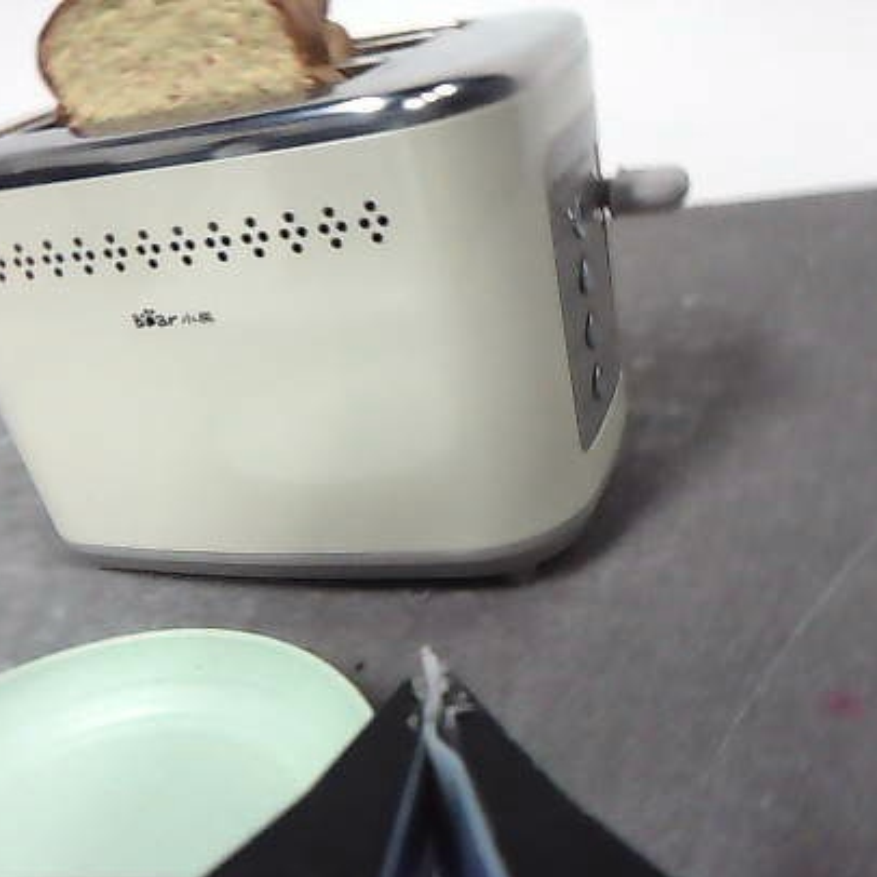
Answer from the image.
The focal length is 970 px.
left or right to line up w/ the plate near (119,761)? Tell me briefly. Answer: The plate? left.
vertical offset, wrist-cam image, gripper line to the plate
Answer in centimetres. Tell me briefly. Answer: Go 12.1cm down.
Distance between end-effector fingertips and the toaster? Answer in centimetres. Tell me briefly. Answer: Something like 21.3cm.
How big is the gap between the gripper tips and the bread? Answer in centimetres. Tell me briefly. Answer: 28.6cm in a straight line.
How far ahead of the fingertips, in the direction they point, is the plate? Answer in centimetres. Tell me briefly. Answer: Approximately 15.8cm.
